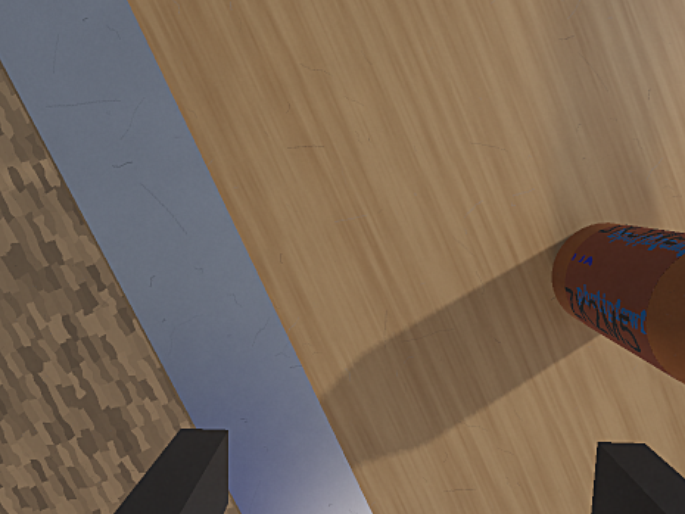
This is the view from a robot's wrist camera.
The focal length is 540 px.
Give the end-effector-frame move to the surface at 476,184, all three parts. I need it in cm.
3.8 right, 5.3 up, 13.5 forward
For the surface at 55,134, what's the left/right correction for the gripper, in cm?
13.4 left
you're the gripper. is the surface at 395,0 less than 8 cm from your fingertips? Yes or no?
No.
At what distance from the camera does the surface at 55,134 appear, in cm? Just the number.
22.0
